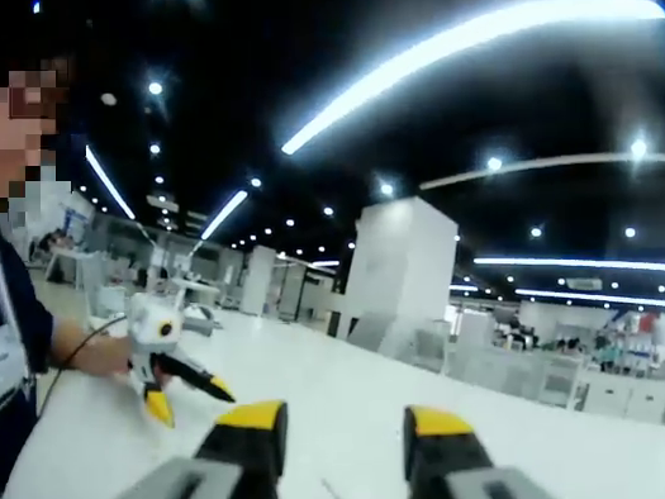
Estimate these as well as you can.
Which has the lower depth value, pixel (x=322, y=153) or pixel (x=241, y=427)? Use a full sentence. Of pixel (x=322, y=153) and pixel (x=241, y=427), the camera is closer to pixel (x=241, y=427).
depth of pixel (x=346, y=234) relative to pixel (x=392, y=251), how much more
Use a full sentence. Taking pixel (x=392, y=251) as the reference, pixel (x=346, y=234) is farther away by 1.89 m.
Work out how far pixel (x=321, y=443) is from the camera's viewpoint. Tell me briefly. The camera sees pixel (x=321, y=443) at a depth of 0.29 m.
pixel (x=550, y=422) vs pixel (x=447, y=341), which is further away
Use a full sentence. In terms of distance to the camera, between pixel (x=550, y=422) and pixel (x=447, y=341) the larger belongs to pixel (x=447, y=341).
